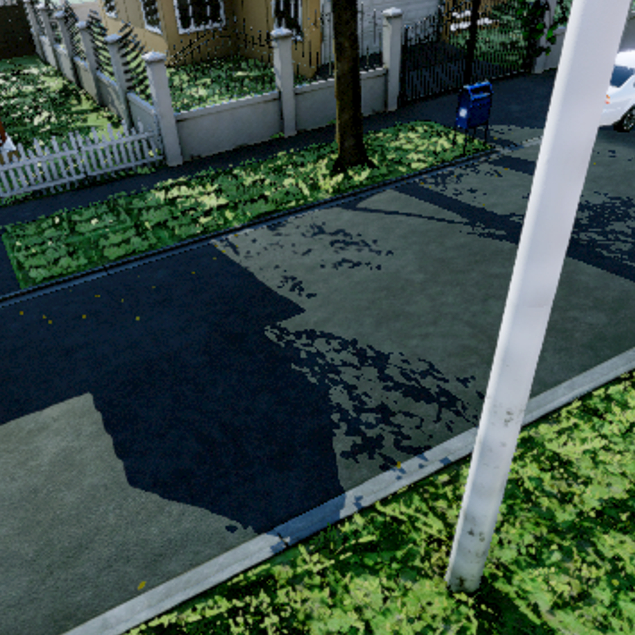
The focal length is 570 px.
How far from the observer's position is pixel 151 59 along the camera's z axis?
43.8ft

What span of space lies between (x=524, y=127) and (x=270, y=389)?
11812mm

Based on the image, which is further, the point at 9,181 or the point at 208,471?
the point at 9,181

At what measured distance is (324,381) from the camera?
778 centimetres

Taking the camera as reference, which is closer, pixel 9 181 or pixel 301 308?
pixel 301 308

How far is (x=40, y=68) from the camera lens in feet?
82.6

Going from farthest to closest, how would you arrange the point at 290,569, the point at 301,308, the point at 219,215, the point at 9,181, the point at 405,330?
the point at 9,181, the point at 219,215, the point at 301,308, the point at 405,330, the point at 290,569

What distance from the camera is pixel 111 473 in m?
6.51

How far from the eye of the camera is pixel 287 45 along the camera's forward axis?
592 inches

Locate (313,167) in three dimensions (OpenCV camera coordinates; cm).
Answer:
(-15, -346, 1403)

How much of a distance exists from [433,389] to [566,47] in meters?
5.31

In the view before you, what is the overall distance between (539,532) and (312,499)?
233cm

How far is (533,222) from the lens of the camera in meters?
3.17

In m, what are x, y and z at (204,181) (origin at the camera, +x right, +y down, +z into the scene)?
(-2.64, -3.05, 13.44)

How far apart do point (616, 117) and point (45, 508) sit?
599 inches

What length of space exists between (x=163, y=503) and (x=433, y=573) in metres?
2.97

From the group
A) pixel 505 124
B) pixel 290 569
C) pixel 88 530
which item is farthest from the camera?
pixel 505 124

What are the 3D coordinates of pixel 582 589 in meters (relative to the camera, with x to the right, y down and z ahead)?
(2.39, 2.49, 5.13)

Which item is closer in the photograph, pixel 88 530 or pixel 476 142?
pixel 88 530

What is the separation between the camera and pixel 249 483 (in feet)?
20.8

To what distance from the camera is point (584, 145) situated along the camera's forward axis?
114 inches

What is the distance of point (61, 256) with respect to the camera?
11119 millimetres

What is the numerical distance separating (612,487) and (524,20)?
5425mm
